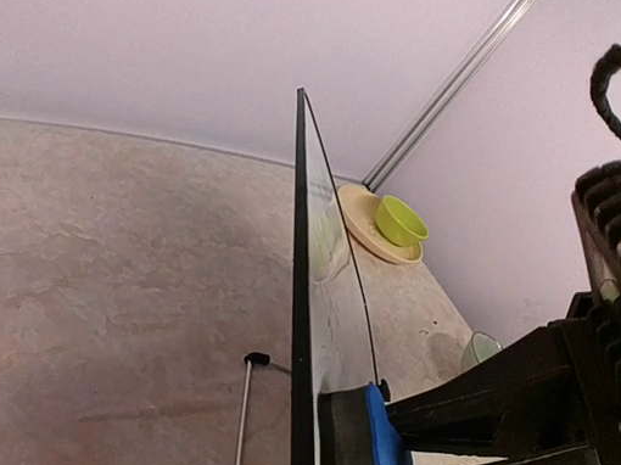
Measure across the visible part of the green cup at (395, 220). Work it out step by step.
Physical size: about 9.9 cm
Opposite edges: (380, 205), (418, 243)
Apparent size = sqrt((418 - 380)^2 + (243 - 205)^2) = 54 px
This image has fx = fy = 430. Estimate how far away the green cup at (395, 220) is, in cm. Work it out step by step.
Distance from the camera = focal length * physical size / apparent size = 430 * 9.9 / 54 = 78.8 cm
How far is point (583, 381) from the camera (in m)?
0.109
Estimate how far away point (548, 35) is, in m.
0.670
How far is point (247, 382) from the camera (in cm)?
40.2
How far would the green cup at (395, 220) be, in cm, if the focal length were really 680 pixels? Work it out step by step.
Distance from the camera = focal length * physical size / apparent size = 680 * 9.9 / 54 = 124.7 cm
